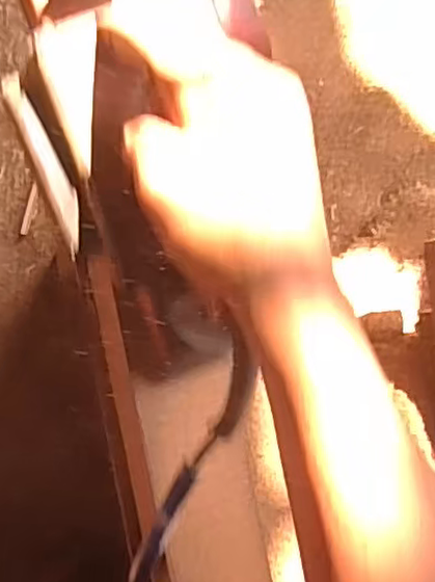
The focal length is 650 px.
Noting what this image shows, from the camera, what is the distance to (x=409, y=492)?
267 mm

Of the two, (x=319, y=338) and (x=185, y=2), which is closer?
(x=319, y=338)

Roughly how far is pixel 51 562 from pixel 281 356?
1.057m

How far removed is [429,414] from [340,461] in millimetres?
524

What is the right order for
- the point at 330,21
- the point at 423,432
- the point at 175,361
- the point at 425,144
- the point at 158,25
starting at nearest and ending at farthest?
the point at 158,25 < the point at 175,361 < the point at 423,432 < the point at 425,144 < the point at 330,21

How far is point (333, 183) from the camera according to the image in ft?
3.711

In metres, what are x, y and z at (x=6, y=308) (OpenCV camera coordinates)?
(-0.379, 0.031, 1.132)

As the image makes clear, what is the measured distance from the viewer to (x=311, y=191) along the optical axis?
28.3 cm

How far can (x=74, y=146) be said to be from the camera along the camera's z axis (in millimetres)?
342

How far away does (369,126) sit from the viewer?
117.6 cm

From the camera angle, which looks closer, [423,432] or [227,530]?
[227,530]

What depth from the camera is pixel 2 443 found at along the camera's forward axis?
1.153m

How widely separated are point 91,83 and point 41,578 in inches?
41.72

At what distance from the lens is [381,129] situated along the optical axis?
1.167m

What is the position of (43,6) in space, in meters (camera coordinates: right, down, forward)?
(-0.101, -0.163, 0.377)

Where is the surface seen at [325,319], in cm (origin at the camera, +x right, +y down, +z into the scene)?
(4.3, 1.2, 26.8)

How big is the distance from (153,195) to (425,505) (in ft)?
0.565

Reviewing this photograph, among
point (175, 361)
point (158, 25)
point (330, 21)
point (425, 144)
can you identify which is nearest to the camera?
point (158, 25)

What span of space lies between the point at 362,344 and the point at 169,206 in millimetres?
100

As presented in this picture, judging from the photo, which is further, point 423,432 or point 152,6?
point 423,432

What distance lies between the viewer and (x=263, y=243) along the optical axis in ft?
0.875

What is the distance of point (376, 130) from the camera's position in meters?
1.168

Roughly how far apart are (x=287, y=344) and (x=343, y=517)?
75mm
